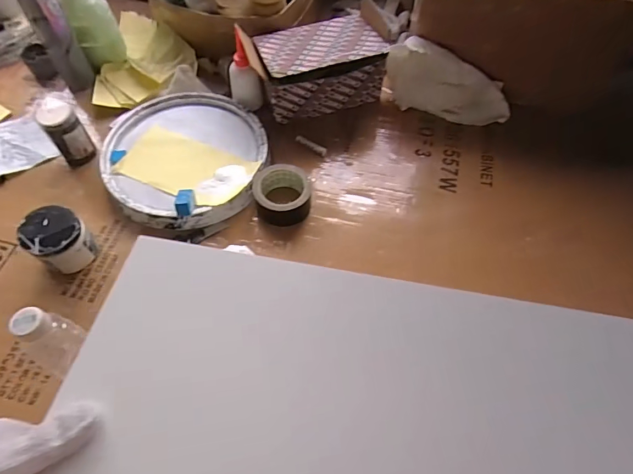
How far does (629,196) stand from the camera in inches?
32.22

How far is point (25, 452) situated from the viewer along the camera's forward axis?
241 mm

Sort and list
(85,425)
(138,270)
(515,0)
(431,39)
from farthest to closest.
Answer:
(431,39)
(515,0)
(138,270)
(85,425)

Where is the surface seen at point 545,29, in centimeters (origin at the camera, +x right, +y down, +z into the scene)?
(42.2, -38.2, 74.8)

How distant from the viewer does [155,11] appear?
902 mm

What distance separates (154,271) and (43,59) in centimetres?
81.4

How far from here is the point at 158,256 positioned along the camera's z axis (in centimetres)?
32.5

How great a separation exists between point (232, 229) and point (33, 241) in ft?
0.964

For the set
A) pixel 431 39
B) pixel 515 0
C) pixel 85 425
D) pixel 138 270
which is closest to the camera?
pixel 85 425

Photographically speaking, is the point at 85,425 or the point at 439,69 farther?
the point at 439,69

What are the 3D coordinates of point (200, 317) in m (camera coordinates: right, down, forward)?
(-0.090, 0.063, 0.317)

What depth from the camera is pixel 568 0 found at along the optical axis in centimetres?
68.7

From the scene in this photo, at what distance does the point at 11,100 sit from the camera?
864 millimetres

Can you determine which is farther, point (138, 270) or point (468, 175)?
point (468, 175)

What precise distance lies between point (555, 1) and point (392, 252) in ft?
1.680

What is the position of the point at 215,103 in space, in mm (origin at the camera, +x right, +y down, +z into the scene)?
(-205, -272, 826)

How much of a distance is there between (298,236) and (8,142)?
601 mm

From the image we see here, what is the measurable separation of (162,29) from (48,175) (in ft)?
1.373

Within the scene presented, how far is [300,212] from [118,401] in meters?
0.472

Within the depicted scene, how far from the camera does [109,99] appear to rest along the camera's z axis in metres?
0.839

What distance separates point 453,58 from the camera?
0.824 m

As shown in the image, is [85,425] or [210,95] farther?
[210,95]

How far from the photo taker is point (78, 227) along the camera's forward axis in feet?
2.056
